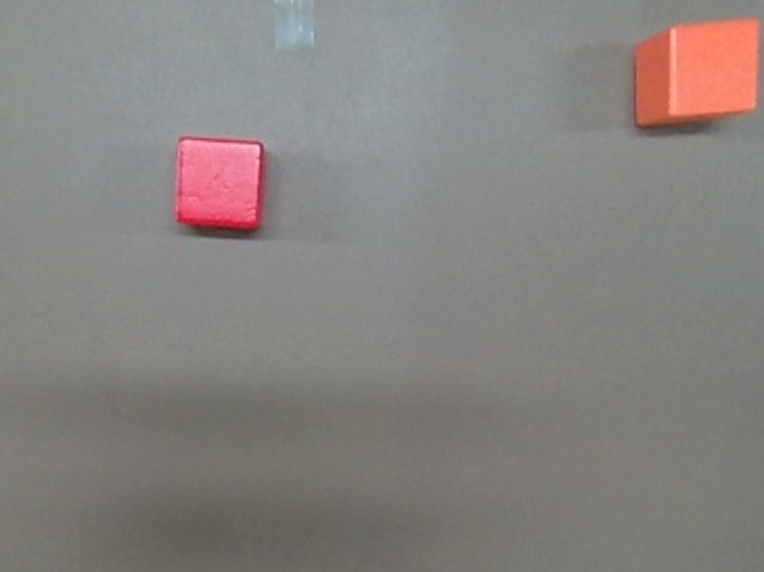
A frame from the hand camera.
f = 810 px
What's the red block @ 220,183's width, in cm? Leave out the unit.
5.2
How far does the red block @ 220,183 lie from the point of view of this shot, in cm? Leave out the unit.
47.1
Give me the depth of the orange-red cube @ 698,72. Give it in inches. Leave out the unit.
17.9
